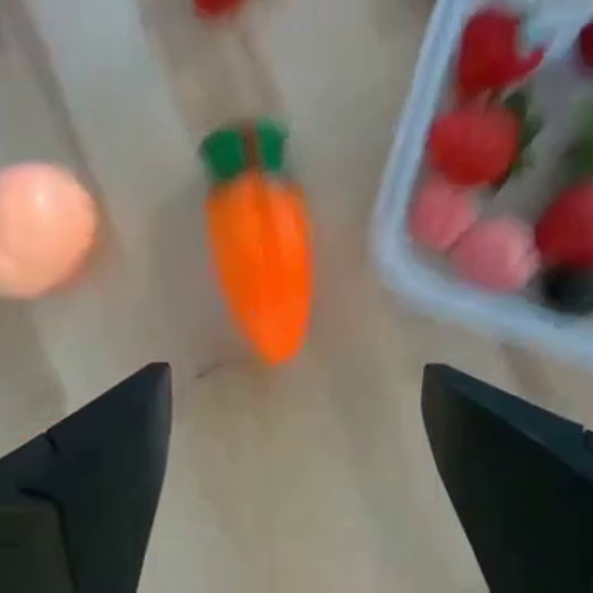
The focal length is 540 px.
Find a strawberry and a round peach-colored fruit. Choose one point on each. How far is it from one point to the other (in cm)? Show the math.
Strawberry: pixel (583, 233), depth ≈ 21.7 cm
Round peach-colored fruit: pixel (23, 219), depth ≈ 21.4 cm
Gap across the image ≈ 22.7 cm
Depth gap = 21.7 - 21.4 = 0.3 cm
Distance = sqrt(gap across the image^2 + depth gap^2) = sqrt(22.7^2 + 0.3^2) = 22.7 cm
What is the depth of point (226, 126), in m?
0.258
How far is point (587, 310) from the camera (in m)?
0.228
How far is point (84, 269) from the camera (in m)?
0.254
